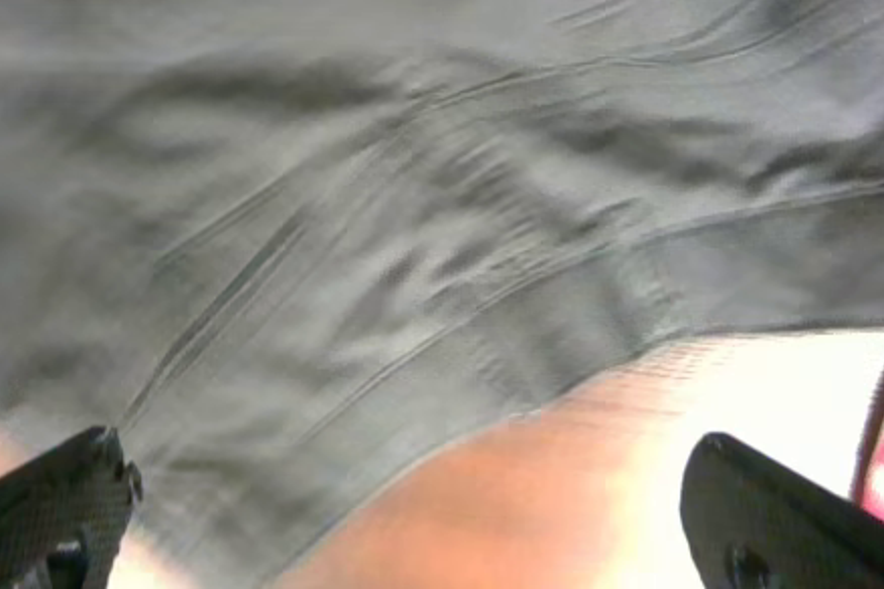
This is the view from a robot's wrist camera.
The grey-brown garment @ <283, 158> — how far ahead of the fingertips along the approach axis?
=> Estimated 5.9 in.
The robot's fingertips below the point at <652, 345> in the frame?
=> Yes.
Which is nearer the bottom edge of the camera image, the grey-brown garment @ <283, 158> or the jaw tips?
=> The jaw tips are nearer the bottom of the camera image than the grey-brown garment @ <283, 158>.
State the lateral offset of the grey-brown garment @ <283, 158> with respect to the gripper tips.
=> Just about 1.7 in to the left.
